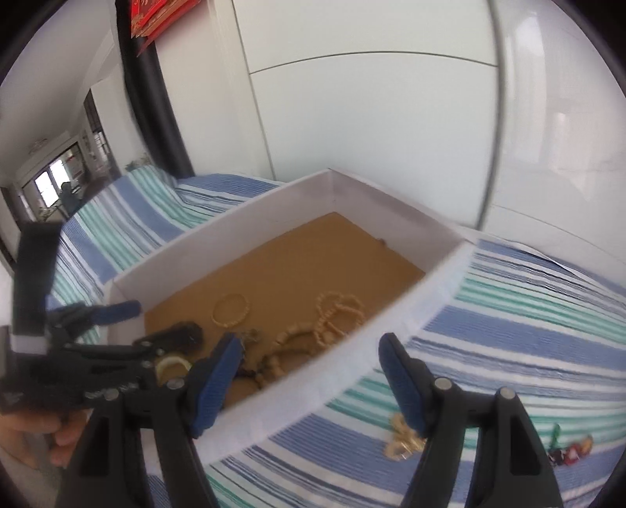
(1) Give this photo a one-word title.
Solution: Sorting
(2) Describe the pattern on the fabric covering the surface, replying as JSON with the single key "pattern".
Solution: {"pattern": "striped"}
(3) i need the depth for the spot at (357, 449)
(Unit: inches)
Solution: 7.8in
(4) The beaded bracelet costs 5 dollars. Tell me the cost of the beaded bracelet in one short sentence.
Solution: The beaded bracelet costs 5 dollars.
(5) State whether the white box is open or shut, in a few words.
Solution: Open at the top
